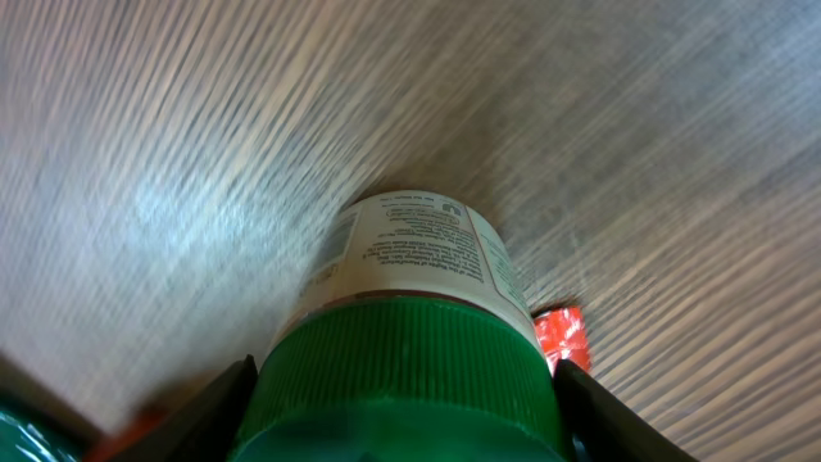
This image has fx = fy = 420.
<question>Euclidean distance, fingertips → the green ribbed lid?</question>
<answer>around 34 mm</answer>
